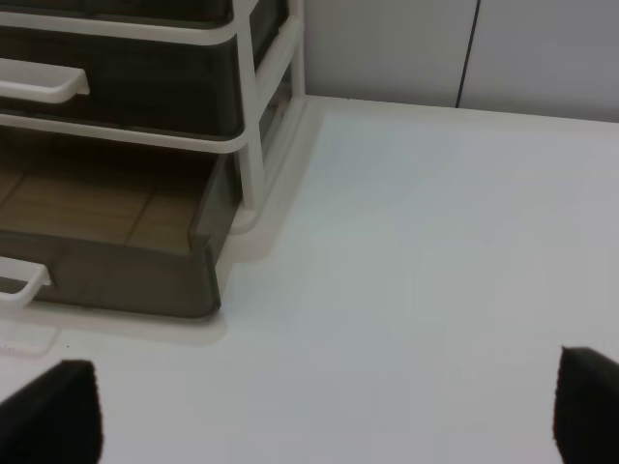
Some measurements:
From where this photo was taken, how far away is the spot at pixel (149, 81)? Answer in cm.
41.6 centimetres

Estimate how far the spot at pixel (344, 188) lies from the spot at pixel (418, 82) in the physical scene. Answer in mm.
194 millimetres

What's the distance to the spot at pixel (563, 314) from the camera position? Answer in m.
0.458 metres

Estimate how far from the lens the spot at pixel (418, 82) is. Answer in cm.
67.7 centimetres

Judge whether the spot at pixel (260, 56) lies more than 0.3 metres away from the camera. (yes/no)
yes

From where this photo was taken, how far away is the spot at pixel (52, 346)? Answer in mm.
443 millimetres

